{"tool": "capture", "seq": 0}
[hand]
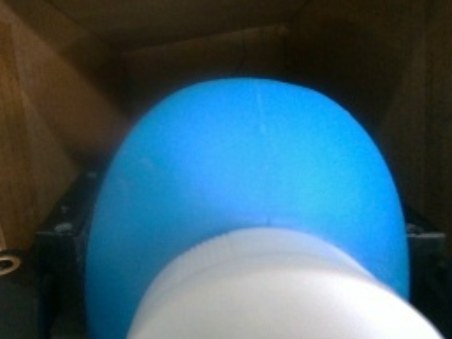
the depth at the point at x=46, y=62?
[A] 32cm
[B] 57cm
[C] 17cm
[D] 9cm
[D]
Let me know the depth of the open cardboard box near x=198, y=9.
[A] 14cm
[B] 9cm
[A]
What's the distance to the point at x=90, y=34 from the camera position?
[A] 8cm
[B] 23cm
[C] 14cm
[C]
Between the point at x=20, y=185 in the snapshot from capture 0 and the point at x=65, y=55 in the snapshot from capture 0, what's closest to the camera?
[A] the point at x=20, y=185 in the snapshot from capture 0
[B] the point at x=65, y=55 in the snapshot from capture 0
[A]
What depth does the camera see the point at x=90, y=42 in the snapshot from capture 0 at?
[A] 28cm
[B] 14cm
[B]
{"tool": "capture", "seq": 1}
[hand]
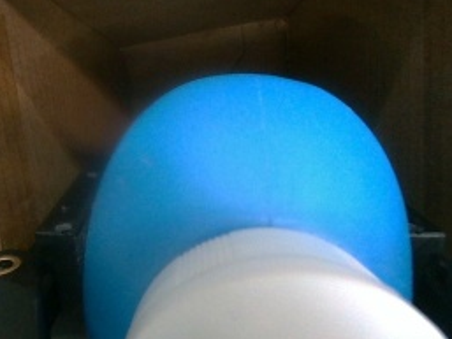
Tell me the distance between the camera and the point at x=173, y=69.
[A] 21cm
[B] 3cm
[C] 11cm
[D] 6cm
[A]
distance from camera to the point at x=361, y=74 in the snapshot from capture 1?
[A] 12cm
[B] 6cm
[A]
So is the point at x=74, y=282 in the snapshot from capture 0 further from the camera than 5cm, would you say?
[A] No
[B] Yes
[B]
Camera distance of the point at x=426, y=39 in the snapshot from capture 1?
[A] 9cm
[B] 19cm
[A]
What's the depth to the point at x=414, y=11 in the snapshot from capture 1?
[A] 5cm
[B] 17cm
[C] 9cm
[C]
